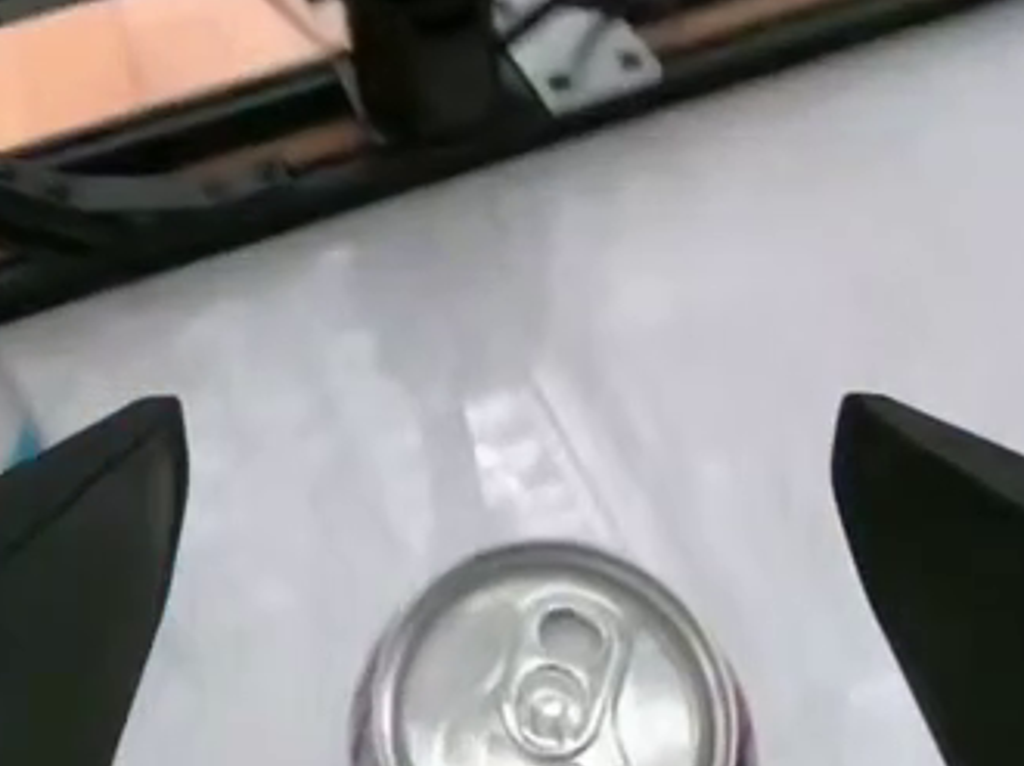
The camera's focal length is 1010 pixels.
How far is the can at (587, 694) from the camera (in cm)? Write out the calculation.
Real span ≈ 5.9 cm
Opposite edges: (358, 694), (740, 694)
Span in pixels = 740 - 358 = 382 px
Distance = focal length × real span / span in pixels = 1010 × 5.9 / 382 = 15.6 cm
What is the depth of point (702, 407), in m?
0.322
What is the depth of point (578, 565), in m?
0.167
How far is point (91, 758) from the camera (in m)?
0.082
